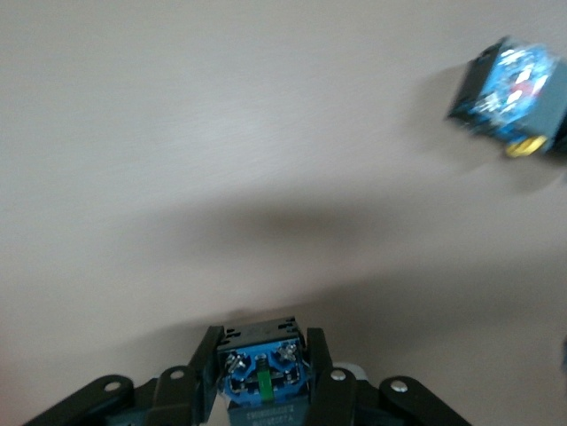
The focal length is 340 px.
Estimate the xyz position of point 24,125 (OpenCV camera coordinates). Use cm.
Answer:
(-13.2, -4.6, 17.1)

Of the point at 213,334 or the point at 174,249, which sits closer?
the point at 213,334

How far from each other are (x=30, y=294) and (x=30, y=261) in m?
0.018

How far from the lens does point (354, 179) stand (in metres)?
0.182

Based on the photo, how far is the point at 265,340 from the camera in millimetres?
143

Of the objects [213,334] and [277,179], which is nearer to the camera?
[213,334]

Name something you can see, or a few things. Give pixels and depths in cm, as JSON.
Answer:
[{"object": "dark-bodied button", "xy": [262, 372], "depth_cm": 13.6}]

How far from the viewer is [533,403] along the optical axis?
202 mm

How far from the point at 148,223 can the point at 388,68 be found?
0.148 meters

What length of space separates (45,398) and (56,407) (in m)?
0.120

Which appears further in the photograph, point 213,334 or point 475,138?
point 475,138

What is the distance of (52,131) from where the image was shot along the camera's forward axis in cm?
17.2

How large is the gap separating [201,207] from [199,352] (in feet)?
0.244

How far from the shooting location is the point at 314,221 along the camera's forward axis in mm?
184

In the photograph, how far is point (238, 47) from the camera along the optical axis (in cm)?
17.2

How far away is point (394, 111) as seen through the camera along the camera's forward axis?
0.179 meters

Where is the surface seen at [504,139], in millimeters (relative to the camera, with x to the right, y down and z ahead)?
(112, -40, 175)

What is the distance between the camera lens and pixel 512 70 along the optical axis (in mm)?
153
